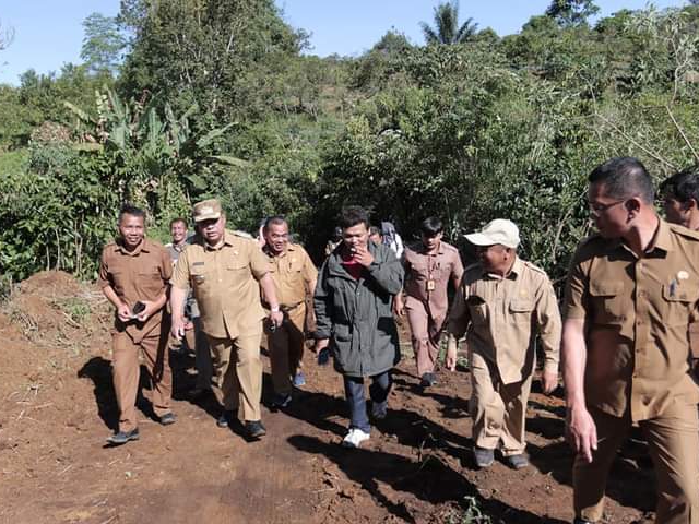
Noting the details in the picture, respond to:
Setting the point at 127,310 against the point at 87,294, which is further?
the point at 87,294

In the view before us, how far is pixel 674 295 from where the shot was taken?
2699 mm

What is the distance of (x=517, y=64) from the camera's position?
21.7 m

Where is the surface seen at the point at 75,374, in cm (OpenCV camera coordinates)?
(-284, 117, 664)

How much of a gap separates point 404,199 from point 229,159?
4.72m

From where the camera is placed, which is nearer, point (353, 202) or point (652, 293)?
point (652, 293)

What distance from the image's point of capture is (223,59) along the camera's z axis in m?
19.4

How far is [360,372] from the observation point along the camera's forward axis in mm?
4700

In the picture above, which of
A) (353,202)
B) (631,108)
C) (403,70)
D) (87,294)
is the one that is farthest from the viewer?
(403,70)

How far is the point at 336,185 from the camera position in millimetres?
12202

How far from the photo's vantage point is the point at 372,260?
179 inches

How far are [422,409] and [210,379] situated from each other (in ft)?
6.93

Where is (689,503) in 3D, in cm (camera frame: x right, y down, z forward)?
(142, 101, 270)

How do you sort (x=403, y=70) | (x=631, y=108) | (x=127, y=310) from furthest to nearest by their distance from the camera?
1. (x=403, y=70)
2. (x=631, y=108)
3. (x=127, y=310)

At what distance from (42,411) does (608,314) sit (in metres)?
5.08

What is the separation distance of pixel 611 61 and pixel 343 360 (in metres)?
10.2

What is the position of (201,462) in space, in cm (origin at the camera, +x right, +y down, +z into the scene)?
(-112, 152, 485)

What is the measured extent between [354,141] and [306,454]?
24.9 feet

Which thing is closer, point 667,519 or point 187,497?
point 667,519

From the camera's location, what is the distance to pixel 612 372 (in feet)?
9.40

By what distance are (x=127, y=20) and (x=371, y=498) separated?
19325 mm

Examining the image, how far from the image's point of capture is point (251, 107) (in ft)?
67.5

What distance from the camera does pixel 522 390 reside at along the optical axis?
4.24m
